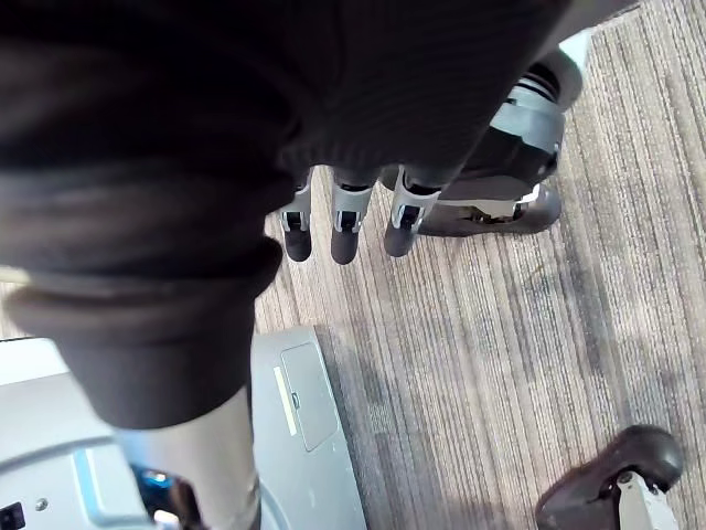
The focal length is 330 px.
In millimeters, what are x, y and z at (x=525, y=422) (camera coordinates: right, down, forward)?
(241, 192, 440)

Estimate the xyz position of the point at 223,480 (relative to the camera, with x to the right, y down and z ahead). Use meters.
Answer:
(-0.026, 0.044, 0.072)

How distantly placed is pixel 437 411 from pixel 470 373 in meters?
0.078

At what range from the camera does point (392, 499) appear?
1.758 ft

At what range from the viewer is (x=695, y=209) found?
34.9 centimetres

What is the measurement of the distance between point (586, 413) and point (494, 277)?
197mm

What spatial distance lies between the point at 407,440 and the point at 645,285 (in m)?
0.371

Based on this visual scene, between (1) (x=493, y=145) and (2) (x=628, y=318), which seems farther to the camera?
(2) (x=628, y=318)

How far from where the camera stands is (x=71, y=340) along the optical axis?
49 millimetres

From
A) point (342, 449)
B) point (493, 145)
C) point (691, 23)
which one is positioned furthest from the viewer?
point (342, 449)

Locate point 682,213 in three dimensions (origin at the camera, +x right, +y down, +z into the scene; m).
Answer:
(0.366, -0.068, 0.354)

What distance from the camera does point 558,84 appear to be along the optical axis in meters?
0.174

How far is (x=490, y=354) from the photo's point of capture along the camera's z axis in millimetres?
453

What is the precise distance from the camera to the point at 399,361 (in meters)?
0.513

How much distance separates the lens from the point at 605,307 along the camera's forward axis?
394mm

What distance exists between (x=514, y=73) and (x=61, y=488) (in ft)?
1.150

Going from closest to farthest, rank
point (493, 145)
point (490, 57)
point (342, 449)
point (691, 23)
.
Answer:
point (490, 57), point (493, 145), point (691, 23), point (342, 449)

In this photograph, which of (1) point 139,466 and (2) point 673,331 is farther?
(2) point 673,331

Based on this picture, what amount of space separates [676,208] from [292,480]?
541mm

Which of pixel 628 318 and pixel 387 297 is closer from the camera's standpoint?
pixel 628 318

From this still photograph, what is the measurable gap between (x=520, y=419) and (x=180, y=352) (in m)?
0.500

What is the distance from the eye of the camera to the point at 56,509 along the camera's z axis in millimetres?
233

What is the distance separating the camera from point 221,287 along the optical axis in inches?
2.19
